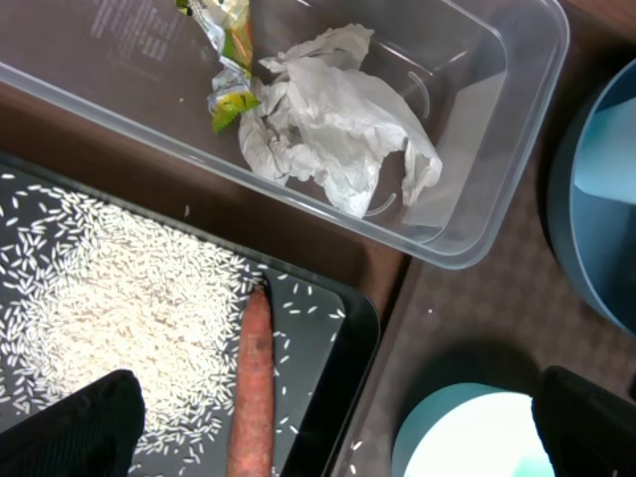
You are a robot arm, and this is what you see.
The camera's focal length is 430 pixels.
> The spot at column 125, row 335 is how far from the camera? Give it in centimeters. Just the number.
25.0
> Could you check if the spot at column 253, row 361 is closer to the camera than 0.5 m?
yes
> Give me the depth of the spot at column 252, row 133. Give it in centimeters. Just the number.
23.3
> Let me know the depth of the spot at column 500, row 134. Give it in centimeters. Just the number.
20.9
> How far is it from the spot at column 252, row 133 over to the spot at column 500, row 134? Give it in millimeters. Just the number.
128
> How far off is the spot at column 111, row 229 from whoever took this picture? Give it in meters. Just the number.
0.247
